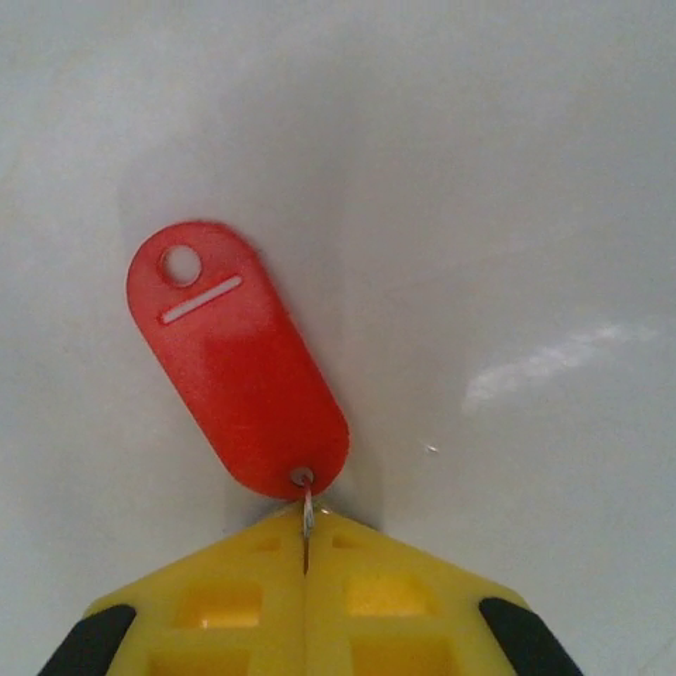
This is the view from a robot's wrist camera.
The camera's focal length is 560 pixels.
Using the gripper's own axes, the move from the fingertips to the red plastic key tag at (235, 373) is 1.2 centimetres left, 2.9 centimetres up and 0.7 centimetres forward.
